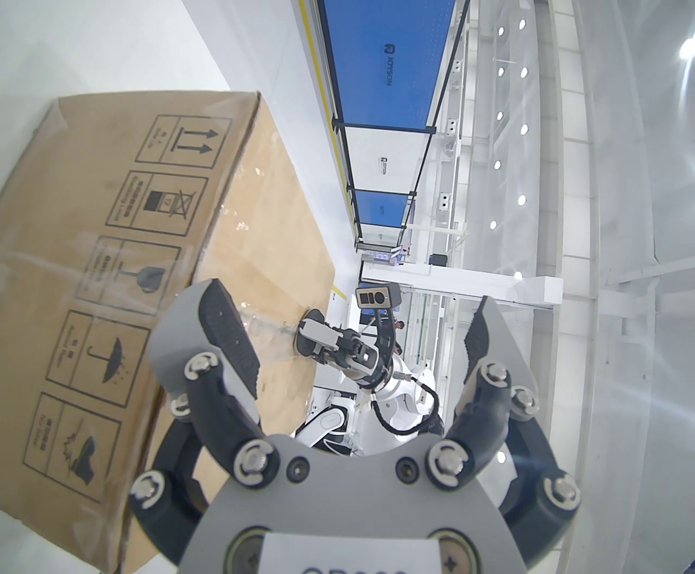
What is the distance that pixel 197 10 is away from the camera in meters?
0.91

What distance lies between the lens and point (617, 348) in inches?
149.07

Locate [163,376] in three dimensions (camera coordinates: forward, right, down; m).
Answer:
(0.079, -0.060, 0.028)

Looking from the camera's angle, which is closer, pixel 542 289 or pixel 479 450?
pixel 479 450

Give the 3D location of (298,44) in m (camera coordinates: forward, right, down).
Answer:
(1.789, -0.402, -1.759)

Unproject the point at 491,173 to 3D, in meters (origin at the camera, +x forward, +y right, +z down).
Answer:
(5.996, 3.240, -2.676)

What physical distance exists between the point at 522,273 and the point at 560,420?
2738 mm

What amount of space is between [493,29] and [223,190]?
8881 millimetres

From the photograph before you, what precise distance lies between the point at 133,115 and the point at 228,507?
199 mm

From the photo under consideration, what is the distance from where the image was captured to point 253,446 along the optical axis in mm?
62

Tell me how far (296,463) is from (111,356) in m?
0.10

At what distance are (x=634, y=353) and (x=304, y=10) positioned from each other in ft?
18.54

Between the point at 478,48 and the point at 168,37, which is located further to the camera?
the point at 478,48

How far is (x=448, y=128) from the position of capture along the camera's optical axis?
17.755 ft

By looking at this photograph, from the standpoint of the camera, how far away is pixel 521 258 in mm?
5232

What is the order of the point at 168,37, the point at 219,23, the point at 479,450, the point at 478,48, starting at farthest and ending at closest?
the point at 478,48 > the point at 219,23 > the point at 168,37 > the point at 479,450

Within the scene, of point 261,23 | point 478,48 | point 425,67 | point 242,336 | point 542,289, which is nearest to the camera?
point 242,336

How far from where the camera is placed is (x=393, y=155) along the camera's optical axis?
335.4cm

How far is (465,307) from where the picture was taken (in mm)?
6809

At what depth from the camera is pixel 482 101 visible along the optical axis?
593.6 cm

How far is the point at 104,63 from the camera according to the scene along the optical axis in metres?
0.18

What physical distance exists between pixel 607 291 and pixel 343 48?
16.767 feet

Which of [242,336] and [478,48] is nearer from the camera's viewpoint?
[242,336]
